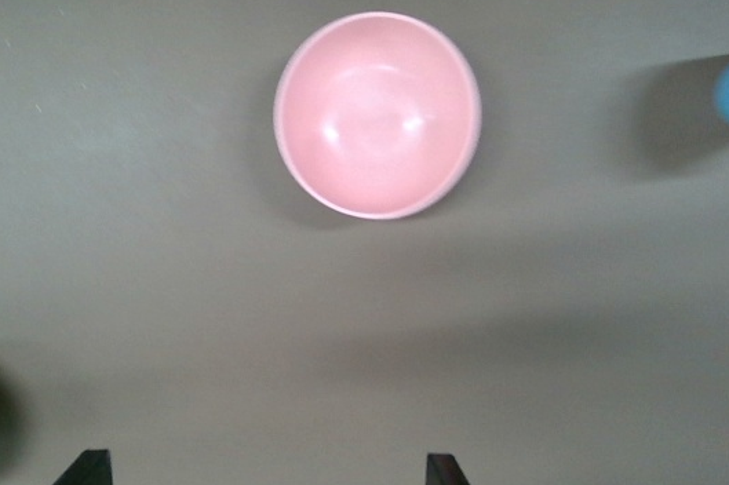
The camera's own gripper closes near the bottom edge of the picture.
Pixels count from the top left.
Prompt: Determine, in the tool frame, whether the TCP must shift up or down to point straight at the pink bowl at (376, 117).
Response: Go up.

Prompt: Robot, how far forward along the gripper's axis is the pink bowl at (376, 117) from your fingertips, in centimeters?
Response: Roughly 25.3 cm ahead of the tips.

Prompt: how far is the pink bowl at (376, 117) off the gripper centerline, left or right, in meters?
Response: Roughly 0.064 m to the right.

